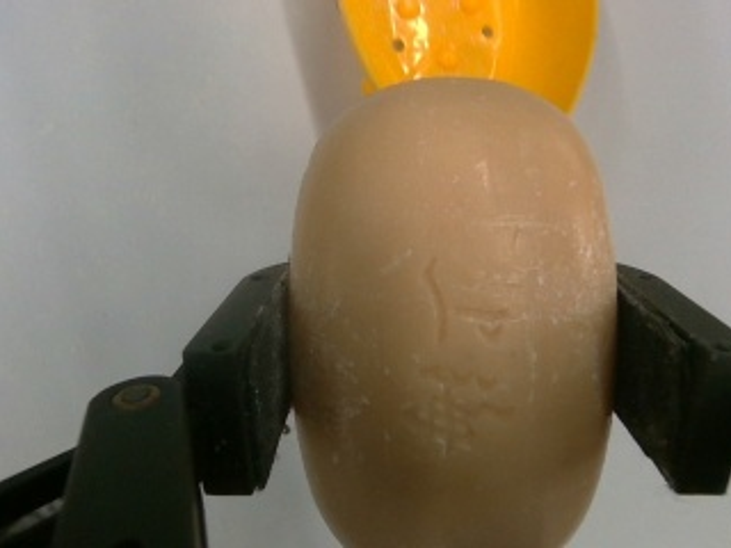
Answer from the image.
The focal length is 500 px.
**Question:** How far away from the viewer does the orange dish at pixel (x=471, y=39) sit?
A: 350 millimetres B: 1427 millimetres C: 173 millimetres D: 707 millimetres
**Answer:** C

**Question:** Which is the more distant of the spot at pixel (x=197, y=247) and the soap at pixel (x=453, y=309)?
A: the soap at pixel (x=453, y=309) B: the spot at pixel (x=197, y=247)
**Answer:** B

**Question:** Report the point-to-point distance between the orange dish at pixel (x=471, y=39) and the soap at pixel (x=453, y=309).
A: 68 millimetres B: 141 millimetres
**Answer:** B

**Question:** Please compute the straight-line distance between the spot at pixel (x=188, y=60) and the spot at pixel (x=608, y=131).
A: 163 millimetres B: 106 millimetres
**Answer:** A

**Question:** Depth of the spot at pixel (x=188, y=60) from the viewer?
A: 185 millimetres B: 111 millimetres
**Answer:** A

